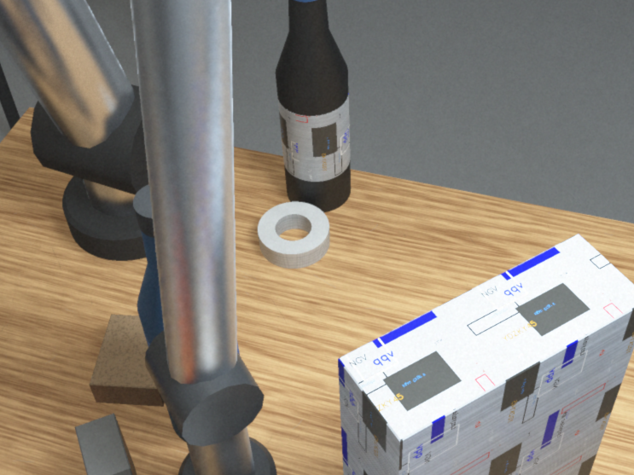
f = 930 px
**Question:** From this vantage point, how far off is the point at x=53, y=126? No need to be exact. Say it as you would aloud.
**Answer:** Seventy-five centimetres

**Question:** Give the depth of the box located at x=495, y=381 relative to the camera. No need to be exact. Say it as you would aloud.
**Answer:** Forty-seven centimetres

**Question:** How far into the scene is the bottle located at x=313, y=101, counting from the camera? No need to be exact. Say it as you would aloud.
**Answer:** Seventy-five centimetres

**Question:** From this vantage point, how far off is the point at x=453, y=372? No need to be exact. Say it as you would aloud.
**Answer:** Forty-seven centimetres

